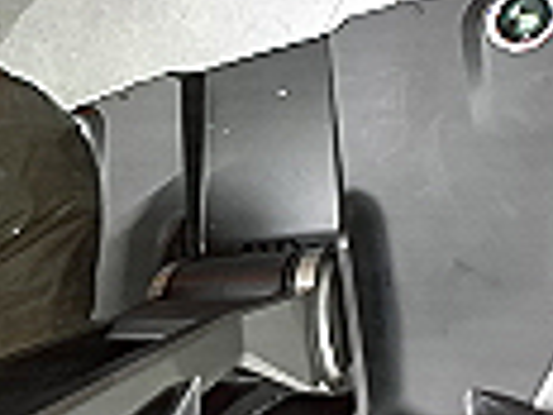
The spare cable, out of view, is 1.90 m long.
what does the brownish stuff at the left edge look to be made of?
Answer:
wrinkled fabric or thin plastic, by the look of it
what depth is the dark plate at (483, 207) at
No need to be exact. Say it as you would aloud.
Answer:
thirty-eight centimetres
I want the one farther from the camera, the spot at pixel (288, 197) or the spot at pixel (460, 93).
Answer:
the spot at pixel (288, 197)
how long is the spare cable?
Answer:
The spare cable is 1.90 m long.
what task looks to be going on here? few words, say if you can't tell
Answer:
can't tell from this view
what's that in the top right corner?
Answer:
It's a round fitting with a light rim and a dark greenish centre, set in a grey surface.
